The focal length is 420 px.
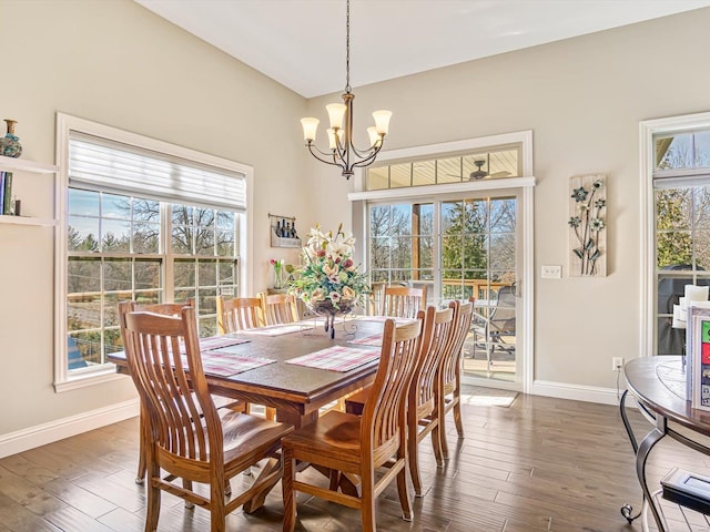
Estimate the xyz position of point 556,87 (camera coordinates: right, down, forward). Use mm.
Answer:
(1914, -1703, 3967)

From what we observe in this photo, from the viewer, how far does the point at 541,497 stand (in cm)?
222

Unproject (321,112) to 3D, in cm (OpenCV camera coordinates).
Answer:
(-43, -195, 530)

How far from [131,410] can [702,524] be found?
376 centimetres

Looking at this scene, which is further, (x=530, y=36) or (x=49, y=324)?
(x=530, y=36)

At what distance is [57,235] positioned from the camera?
2.93m

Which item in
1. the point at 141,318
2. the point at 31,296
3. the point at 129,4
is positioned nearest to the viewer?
the point at 141,318

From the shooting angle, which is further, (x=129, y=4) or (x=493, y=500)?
(x=129, y=4)

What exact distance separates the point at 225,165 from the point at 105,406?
7.87 ft

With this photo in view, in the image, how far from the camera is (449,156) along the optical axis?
4535mm

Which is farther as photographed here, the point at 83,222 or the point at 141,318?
the point at 83,222

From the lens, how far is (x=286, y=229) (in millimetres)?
5047

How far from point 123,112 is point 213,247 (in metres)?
1.43

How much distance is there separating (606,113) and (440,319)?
9.49ft

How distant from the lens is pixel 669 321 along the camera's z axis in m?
3.62

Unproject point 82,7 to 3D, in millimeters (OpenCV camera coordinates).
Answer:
(-2004, -1906, 3070)

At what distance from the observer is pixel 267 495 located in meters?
2.27

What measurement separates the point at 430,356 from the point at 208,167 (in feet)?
9.63

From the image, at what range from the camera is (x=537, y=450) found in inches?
110

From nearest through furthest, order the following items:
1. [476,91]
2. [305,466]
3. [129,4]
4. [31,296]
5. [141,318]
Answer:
[141,318] < [305,466] < [31,296] < [129,4] < [476,91]

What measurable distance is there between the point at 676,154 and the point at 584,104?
878 mm

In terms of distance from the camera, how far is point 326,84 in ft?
16.3

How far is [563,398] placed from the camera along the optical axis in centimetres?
390
